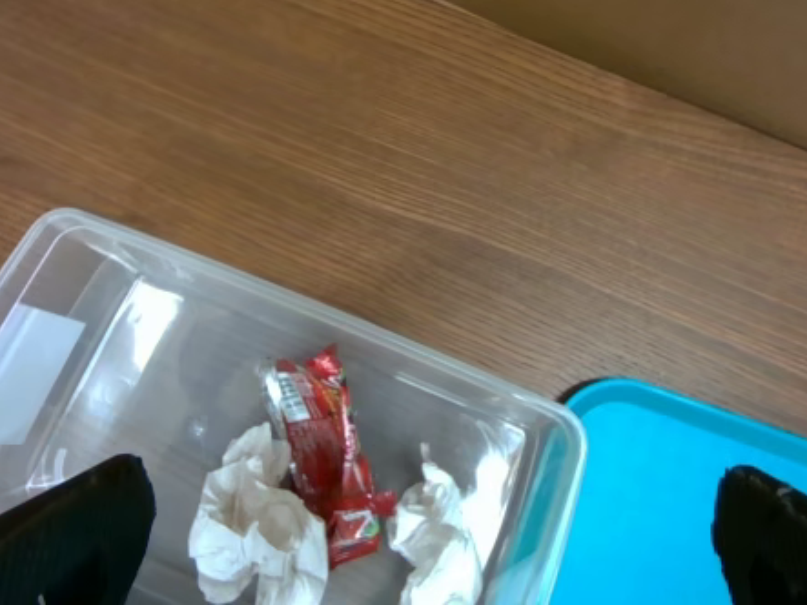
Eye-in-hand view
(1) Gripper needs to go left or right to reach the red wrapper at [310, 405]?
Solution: Left
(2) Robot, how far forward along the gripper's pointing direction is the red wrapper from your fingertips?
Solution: 219 mm
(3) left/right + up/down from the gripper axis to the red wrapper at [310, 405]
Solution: 76 mm to the left and 155 mm down
